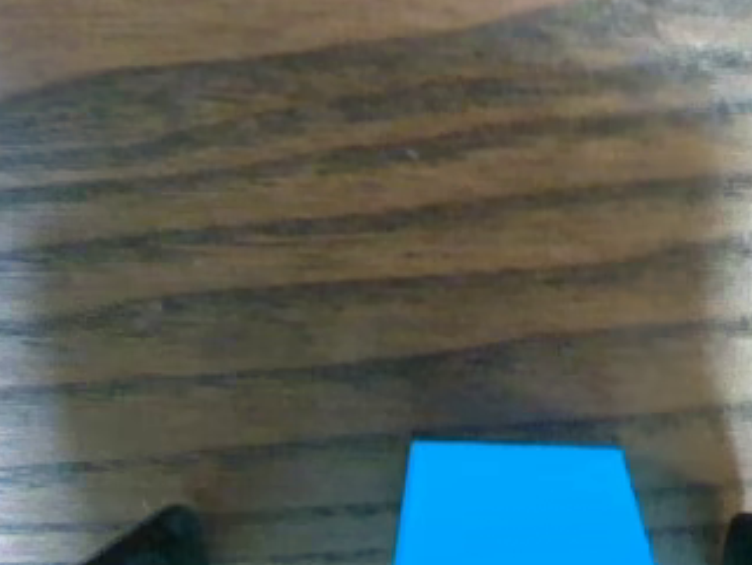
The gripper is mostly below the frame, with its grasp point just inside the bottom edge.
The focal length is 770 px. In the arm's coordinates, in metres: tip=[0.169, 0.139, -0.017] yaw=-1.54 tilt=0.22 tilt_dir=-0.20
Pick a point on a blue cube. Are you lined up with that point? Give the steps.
Blue cube: at (525, 514)
Where the gripper would land: (465, 544)
Offset right in the picture ~ 0.007 m
Offset up in the picture ~ 0.014 m
Picture right, in the arm's axes = (cos(yaw), sin(yaw)) = (cos(-1.54), sin(-1.54)) = (0.031, -1.000)
Picture up, in the arm's axes = (-sin(yaw), cos(yaw)) = (1.000, 0.031)
Move = offset right * picture right + offset up * picture up = 0.007 * (0.031, -1.000) + 0.014 * (1.000, 0.031) = (0.014, -0.007) m
Target = tip + move = (0.169, 0.139) + (0.014, -0.007) = (0.183, 0.132) m
Length of the move = sqrt(0.014**2 + (-0.007)**2) = 0.016 m
Lined up (within 0.02 m)? 0.016 < 0.02, so yes
